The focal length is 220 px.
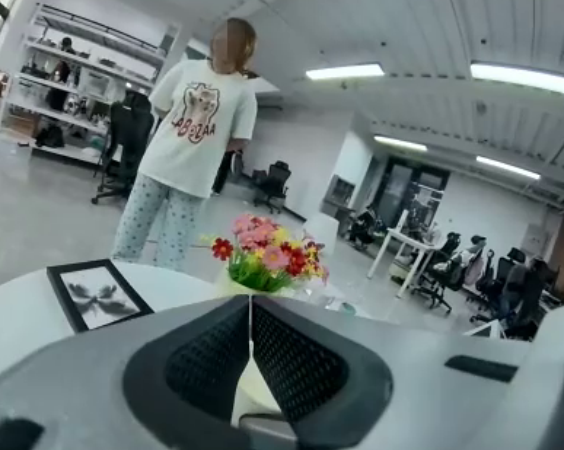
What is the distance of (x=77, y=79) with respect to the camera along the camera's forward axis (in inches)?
67.06

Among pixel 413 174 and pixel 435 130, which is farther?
pixel 413 174

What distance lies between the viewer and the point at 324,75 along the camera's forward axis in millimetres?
2698

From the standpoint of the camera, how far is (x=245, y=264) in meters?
0.337

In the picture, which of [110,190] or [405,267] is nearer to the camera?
[110,190]

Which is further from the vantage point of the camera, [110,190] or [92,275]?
[110,190]

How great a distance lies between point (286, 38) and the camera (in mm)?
2582

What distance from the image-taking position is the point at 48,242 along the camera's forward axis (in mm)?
987

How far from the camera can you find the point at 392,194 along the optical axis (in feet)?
17.439

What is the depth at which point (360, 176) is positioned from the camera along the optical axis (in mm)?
5101

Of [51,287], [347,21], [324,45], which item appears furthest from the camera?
[324,45]

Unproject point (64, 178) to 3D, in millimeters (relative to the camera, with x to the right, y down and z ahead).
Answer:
(-2458, -445, 1753)

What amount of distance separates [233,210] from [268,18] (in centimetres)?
298.7

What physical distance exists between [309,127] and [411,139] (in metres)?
2.318

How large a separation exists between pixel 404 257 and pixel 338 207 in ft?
5.567

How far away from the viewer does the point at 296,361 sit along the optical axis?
8.4 centimetres

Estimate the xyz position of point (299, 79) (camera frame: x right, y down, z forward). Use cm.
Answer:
(43.3, -291.2, 386.4)

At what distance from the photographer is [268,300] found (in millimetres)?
107

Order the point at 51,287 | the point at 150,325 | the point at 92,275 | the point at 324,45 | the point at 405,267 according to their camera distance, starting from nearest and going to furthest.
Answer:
the point at 150,325 < the point at 51,287 < the point at 92,275 < the point at 324,45 < the point at 405,267

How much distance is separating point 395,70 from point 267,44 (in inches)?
80.99

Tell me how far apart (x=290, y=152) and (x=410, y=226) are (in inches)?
128.48

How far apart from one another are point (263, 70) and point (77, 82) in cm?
349.1

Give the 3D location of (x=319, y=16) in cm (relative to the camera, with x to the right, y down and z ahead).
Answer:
(55.5, -245.1, 194.9)
